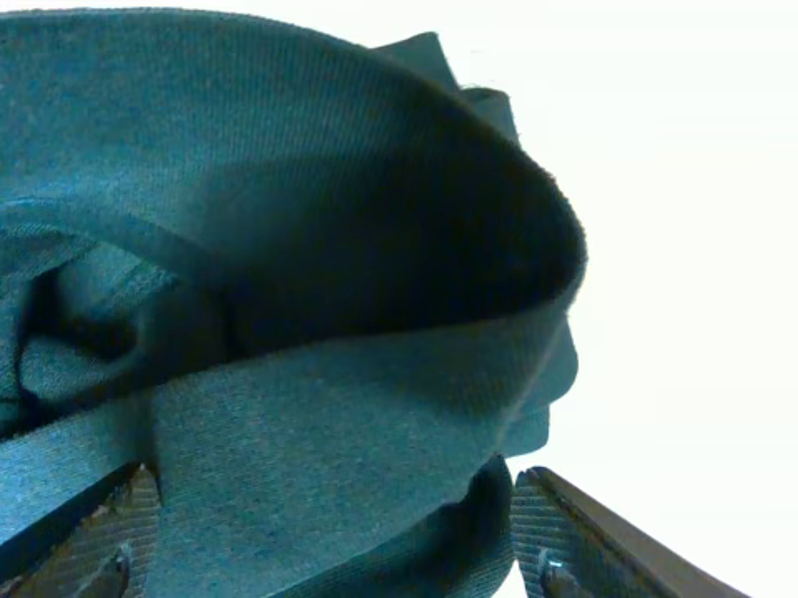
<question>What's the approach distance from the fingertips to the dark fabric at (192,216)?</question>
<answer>Around 7.5 centimetres.</answer>
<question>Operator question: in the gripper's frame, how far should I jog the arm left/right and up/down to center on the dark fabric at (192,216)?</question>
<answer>4.0 centimetres left; 2.9 centimetres up.</answer>
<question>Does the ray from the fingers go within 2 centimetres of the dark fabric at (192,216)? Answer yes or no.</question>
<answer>No.</answer>
